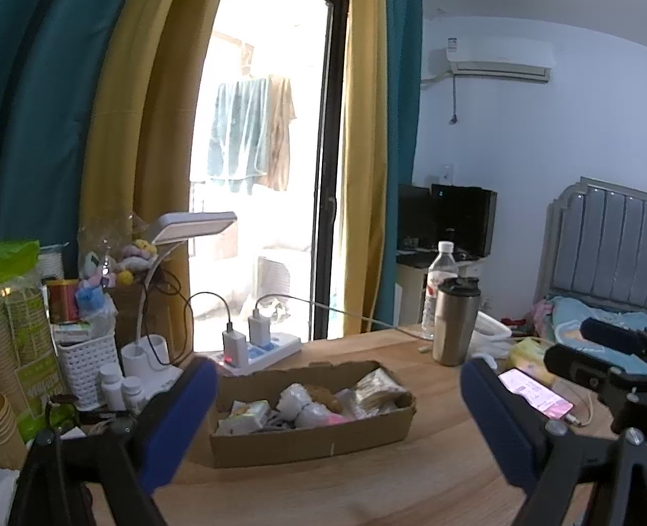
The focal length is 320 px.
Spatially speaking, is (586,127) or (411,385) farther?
(586,127)

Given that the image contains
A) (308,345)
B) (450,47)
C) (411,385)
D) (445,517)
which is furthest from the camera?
(450,47)

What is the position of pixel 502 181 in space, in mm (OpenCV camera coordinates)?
(1294, -605, 1963)

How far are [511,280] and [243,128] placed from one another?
6.953ft

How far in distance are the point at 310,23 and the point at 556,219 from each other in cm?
214.1

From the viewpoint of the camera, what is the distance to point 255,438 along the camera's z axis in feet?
0.983

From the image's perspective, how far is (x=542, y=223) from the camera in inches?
72.70

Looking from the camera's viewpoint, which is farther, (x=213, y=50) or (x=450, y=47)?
(x=450, y=47)

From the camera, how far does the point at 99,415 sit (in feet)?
1.076

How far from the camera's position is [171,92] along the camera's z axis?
1.782ft

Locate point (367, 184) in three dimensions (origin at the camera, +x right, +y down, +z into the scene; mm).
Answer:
(167, -300, 1168)

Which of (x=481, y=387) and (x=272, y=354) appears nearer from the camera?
(x=481, y=387)

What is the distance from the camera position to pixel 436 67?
2.029 m

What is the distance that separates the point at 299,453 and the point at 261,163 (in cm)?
165.0

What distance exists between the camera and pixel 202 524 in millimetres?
223

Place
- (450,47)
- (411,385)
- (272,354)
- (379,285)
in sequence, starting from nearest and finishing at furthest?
(411,385)
(272,354)
(379,285)
(450,47)

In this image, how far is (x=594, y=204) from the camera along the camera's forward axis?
1.535 m

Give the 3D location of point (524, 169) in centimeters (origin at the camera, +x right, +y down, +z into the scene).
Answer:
(143.7, -69.3, 185.8)

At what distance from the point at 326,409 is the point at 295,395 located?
4.3 centimetres

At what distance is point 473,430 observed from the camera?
379 millimetres

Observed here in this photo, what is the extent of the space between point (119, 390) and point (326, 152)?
1.266 metres

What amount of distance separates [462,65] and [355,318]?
2.061 meters

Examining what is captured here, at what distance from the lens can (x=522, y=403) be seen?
77mm
